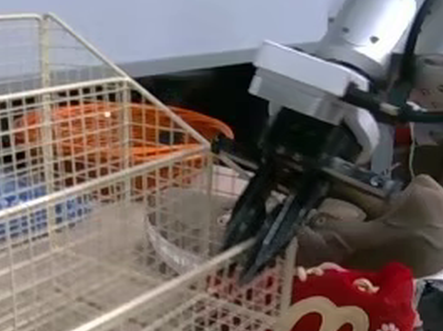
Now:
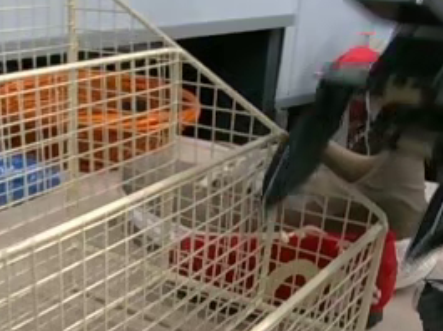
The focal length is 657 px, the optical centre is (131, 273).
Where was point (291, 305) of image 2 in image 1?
moved
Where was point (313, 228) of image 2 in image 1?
[331, 265]
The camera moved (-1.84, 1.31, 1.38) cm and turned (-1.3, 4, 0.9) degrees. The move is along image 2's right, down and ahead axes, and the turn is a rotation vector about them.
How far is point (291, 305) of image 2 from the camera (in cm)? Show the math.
Same point in image 1: it moved, so can't triangulate
Depth by eye ≈ 27.8 cm
